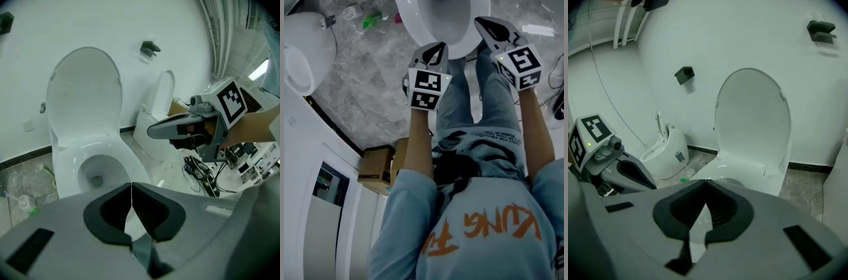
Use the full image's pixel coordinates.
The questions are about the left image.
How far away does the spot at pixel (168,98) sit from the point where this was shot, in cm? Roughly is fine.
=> 102 centimeters
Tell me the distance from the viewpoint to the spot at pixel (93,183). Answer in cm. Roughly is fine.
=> 49 centimeters
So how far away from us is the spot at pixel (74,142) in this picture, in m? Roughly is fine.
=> 0.33 meters
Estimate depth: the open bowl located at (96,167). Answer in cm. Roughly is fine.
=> 44 centimeters
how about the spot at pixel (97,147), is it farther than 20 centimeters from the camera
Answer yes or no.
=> Yes
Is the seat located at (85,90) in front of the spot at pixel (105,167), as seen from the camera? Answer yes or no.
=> Yes
